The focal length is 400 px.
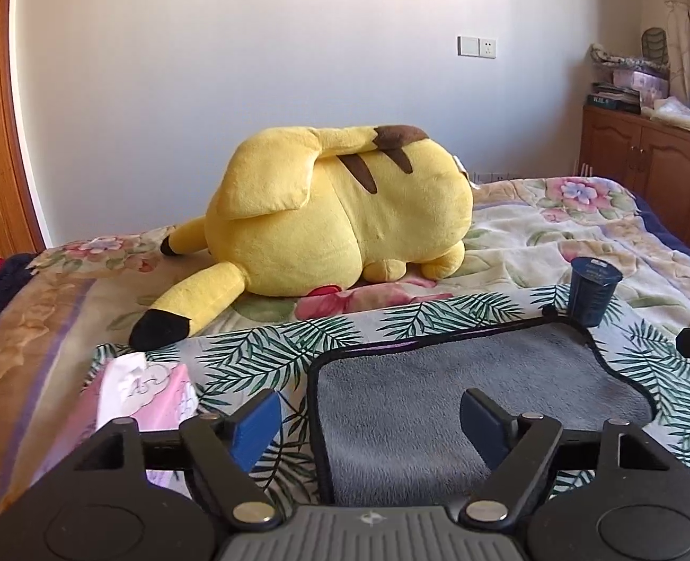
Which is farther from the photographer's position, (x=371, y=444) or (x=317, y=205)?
(x=317, y=205)

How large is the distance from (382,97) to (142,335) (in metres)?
1.29

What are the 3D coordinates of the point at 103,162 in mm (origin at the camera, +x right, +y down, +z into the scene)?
(-961, -476, 1301)

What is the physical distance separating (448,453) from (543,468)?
0.690 feet

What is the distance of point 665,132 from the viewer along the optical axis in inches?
40.24

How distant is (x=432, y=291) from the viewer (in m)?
0.53

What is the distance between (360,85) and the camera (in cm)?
134.5

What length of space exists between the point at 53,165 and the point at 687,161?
2.42m

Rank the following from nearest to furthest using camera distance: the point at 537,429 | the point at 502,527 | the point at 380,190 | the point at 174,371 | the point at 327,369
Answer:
the point at 502,527 < the point at 537,429 < the point at 174,371 < the point at 327,369 < the point at 380,190

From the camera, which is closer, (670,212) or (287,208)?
(287,208)

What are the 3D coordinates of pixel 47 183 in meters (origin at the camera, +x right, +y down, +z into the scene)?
(-1.258, -0.425, 1.276)

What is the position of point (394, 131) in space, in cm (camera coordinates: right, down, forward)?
(6.5, -20.5, 51.4)

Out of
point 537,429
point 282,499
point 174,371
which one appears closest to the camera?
point 537,429

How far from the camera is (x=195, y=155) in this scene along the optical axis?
4.496ft

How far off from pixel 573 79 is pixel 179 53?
163.1 cm

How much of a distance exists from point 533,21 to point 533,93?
0.33 m

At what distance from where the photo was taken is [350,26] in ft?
4.03

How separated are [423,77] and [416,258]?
112.0cm

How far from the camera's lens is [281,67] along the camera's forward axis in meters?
1.27

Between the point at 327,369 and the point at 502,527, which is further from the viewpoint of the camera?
the point at 327,369

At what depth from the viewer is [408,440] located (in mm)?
276

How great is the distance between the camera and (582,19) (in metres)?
1.25

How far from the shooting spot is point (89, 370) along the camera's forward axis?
35.4cm
